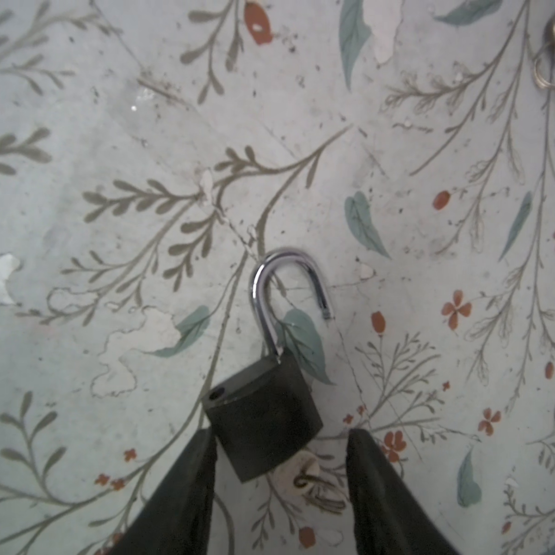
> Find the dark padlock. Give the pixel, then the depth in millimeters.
column 264, row 422, 89 mm
